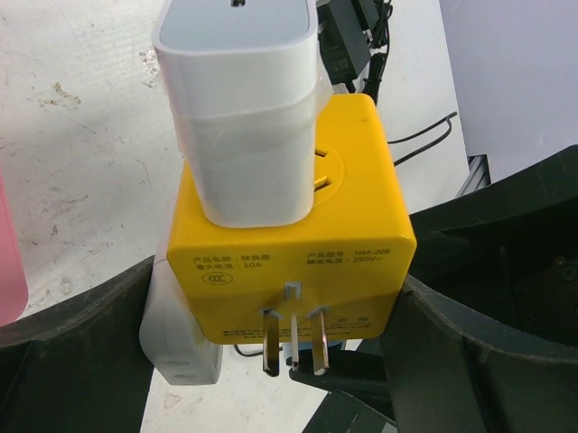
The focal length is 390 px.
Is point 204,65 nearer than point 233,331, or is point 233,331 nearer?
point 204,65

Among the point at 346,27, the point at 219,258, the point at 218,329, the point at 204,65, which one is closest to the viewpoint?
the point at 204,65

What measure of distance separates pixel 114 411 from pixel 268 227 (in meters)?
0.07

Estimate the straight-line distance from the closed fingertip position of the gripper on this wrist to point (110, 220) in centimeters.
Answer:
13.6

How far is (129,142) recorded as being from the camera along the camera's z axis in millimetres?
245

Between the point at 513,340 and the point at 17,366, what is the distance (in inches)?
3.51

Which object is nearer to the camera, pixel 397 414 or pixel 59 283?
pixel 397 414

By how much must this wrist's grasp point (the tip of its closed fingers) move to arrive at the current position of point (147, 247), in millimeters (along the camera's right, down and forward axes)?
(-86, 2, 107)

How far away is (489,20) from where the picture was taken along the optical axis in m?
0.63

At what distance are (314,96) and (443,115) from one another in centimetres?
61.6

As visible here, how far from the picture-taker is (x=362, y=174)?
0.10 metres

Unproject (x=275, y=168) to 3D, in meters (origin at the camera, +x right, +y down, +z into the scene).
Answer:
(-0.003, -0.010, 0.080)

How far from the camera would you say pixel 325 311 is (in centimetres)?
11.3

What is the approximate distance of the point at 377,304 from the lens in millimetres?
113

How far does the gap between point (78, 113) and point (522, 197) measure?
0.23 m

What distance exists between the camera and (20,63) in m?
0.20

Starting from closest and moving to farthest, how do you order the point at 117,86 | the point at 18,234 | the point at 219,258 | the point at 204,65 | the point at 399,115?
the point at 204,65 → the point at 219,258 → the point at 18,234 → the point at 117,86 → the point at 399,115

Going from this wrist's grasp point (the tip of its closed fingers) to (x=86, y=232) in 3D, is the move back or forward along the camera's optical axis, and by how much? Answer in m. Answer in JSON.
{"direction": "forward", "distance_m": 0.078}

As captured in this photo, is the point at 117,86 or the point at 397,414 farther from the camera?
the point at 117,86

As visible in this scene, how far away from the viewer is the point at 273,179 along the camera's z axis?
0.08 meters

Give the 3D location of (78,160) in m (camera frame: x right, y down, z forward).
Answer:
(-0.121, -0.032, 0.223)

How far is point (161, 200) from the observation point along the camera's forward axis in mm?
262

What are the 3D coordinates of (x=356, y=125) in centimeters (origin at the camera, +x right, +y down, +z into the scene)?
(2.0, -2.7, 11.6)

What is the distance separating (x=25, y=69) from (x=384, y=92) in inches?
15.13

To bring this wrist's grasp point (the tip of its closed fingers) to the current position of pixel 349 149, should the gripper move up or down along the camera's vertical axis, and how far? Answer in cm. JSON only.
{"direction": "up", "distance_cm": 3.7}

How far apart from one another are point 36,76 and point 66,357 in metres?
0.19

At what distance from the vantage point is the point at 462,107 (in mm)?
737
